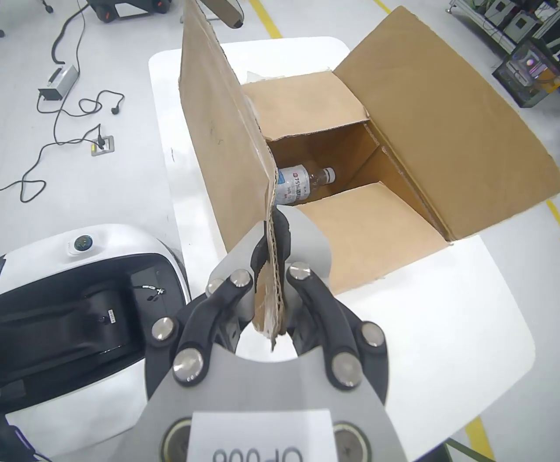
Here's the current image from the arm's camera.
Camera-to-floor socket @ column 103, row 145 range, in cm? 109.3 centimetres
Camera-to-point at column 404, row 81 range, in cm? 24.8 centimetres
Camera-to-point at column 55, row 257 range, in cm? 55.6 centimetres
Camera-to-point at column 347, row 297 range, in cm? 35.0 centimetres
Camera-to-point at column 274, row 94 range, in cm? 28.8 centimetres
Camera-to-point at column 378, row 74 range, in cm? 27.4 centimetres
